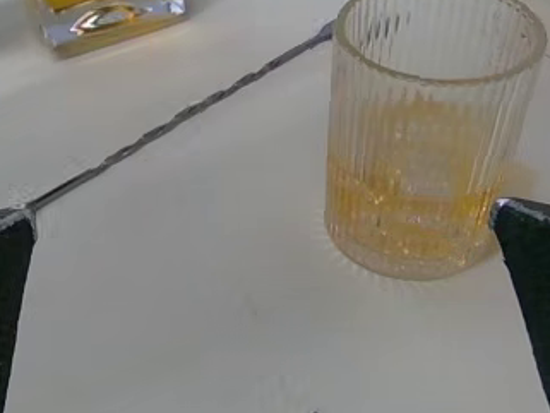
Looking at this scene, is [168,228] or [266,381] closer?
[266,381]

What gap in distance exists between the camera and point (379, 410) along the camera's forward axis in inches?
9.19

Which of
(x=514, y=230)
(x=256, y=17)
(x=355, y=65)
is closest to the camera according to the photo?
(x=514, y=230)

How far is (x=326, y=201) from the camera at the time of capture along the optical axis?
0.285m

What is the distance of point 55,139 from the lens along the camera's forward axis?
1.087 feet

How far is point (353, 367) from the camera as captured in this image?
24.6 centimetres

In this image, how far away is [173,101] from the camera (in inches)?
13.96

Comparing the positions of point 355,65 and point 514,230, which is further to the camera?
point 355,65

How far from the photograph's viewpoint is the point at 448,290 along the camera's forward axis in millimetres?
271

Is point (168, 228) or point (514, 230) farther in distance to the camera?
point (168, 228)

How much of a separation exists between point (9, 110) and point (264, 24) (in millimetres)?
161

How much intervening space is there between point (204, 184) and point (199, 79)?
0.085 m

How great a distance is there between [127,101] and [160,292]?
131mm

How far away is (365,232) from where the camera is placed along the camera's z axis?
0.264 m

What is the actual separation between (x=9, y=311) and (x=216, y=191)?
22.2 centimetres

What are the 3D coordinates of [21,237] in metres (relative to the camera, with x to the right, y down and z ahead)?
(-0.035, 0.004, 0.090)

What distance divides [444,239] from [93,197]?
0.502 feet

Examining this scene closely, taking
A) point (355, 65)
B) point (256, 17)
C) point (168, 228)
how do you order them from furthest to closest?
1. point (256, 17)
2. point (168, 228)
3. point (355, 65)

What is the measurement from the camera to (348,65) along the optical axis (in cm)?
22.6

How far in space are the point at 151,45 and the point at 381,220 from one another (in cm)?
20.5

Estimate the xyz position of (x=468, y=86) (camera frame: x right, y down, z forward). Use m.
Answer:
(0.059, -0.037, 0.210)

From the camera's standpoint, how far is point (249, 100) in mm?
356

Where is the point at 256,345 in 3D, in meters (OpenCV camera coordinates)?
(-0.007, 0.051, 0.251)
